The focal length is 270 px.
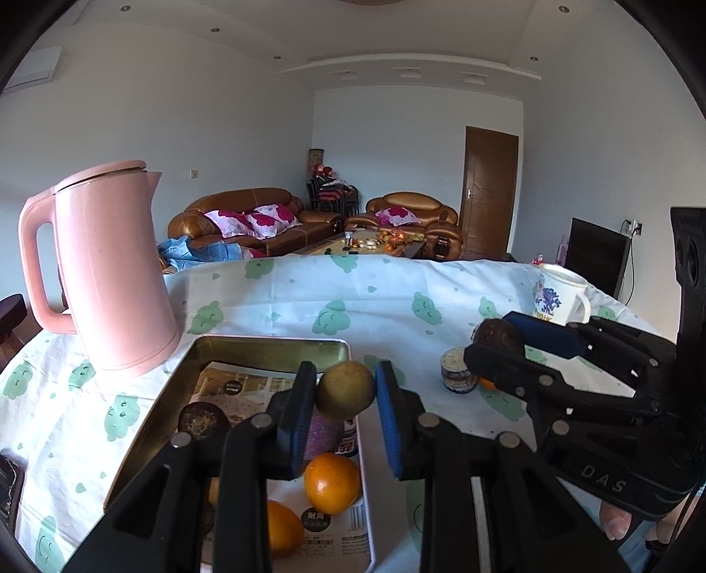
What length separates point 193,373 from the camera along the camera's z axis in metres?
0.218

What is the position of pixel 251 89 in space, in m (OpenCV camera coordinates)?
(-1.220, -2.750, 2.523)

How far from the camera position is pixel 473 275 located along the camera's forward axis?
434mm

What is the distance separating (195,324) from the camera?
331 mm

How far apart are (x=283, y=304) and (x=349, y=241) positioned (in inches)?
65.62

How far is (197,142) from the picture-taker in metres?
2.149

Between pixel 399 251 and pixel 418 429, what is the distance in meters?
1.995

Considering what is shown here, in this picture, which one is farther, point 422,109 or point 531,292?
point 422,109

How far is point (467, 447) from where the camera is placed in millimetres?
68

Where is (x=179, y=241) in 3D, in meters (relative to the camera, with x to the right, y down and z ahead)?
(-0.855, -0.311, 1.174)

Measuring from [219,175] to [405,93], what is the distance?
316.5 centimetres

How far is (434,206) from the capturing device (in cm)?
350.6

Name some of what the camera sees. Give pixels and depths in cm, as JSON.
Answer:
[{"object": "shallow metal tin", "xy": [247, 348], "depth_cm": 24.5}, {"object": "purple fruit", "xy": [322, 434], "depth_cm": 15.2}, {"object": "dark wooden door", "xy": [488, 190], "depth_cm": 352.6}, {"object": "dark round fruit", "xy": [203, 421], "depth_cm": 16.3}, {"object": "yellow-green round fruit", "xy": [345, 390], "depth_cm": 10.6}, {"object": "small jar", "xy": [458, 375], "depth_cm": 23.0}]

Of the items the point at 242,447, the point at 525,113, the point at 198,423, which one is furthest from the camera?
the point at 525,113

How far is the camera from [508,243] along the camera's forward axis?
12.155 feet

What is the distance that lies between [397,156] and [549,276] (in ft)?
13.644

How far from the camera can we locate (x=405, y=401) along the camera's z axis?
3.54 inches

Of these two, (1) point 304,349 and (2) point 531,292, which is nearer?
(1) point 304,349
